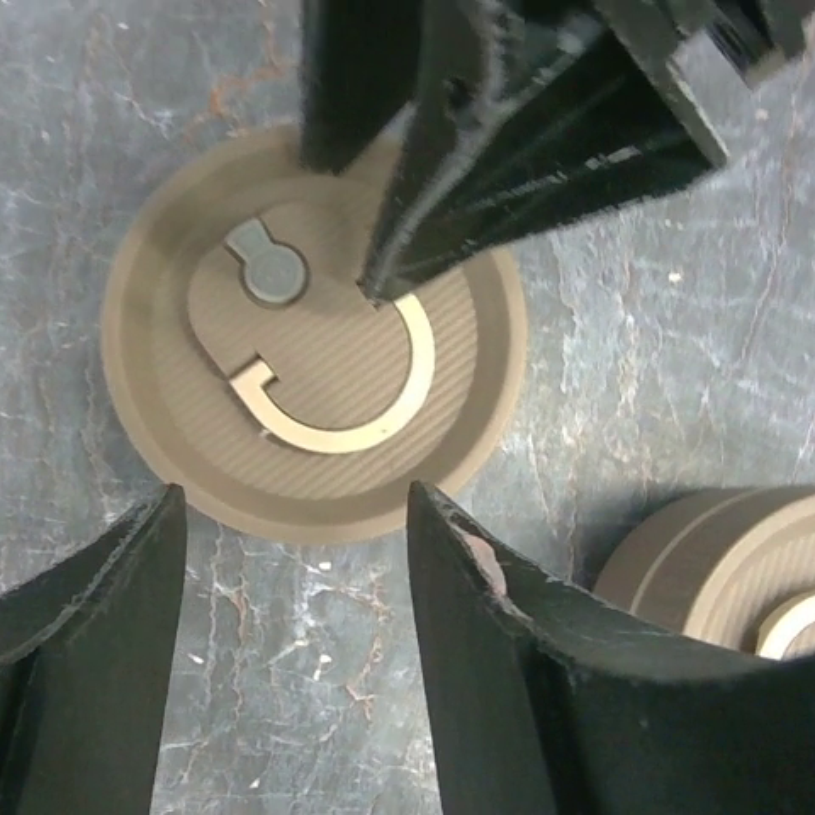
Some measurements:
[request] Guess how far the round tan ribbed lid at (x=304, y=398) is from the lens.
[reply] 198 mm
